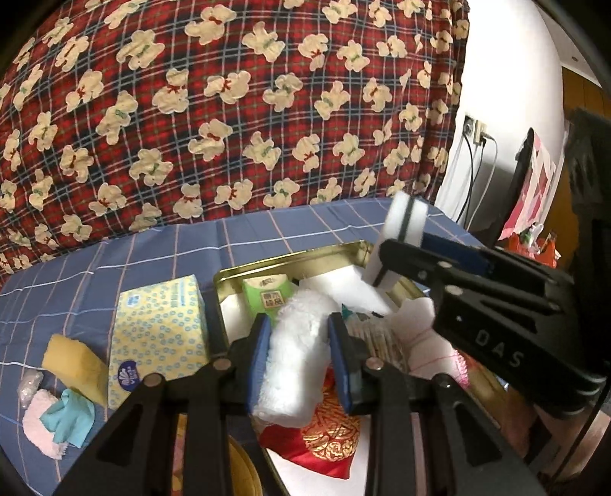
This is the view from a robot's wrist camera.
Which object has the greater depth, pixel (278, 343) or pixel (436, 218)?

pixel (436, 218)

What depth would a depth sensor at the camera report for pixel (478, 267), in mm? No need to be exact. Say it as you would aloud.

one hundred fourteen millimetres

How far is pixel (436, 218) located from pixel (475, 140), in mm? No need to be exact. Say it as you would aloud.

four hundred twenty-six millimetres

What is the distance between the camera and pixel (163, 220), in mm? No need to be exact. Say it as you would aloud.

three hundred eighty millimetres

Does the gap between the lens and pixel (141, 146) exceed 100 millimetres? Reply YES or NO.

YES

